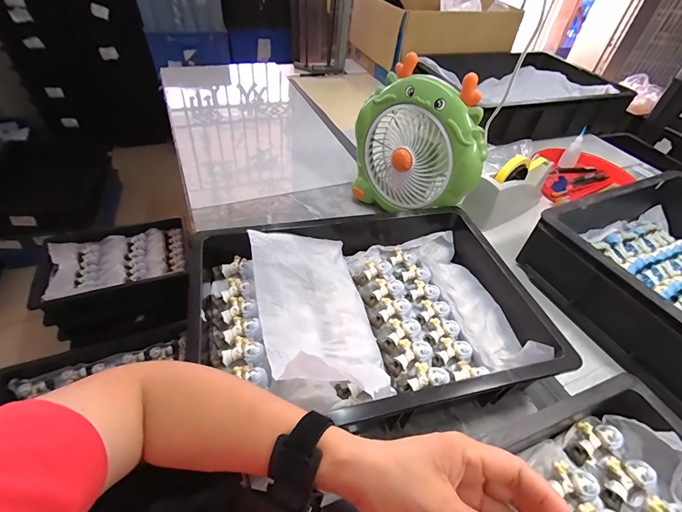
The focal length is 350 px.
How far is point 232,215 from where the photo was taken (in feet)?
2.440

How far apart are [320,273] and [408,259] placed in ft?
0.567

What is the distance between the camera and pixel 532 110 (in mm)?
919

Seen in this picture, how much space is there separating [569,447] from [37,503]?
48.2cm

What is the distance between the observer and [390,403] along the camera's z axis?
357 millimetres

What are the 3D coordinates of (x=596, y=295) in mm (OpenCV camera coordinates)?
(380, 59, 513)

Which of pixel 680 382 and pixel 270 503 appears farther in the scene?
pixel 680 382

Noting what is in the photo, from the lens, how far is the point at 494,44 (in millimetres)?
1221

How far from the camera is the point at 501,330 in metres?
0.492

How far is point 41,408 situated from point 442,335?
0.432 meters

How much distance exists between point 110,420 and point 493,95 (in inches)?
55.55

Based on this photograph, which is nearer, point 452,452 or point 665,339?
point 452,452

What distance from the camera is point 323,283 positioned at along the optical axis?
1.622 feet

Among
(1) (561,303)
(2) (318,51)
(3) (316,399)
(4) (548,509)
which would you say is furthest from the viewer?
(2) (318,51)

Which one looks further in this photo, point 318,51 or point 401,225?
point 318,51

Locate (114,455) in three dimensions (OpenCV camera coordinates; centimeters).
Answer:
(-16.9, 15.0, 25.9)

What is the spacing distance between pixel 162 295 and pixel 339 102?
104.9 cm

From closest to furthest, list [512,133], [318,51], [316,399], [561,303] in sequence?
[316,399] < [561,303] < [512,133] < [318,51]

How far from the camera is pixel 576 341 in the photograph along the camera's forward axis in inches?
21.45

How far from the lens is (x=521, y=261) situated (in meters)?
0.628

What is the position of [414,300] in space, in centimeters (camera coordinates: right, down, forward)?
(11.6, 7.0, 54.1)

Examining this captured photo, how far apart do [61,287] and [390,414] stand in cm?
164.3

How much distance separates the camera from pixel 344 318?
464 millimetres
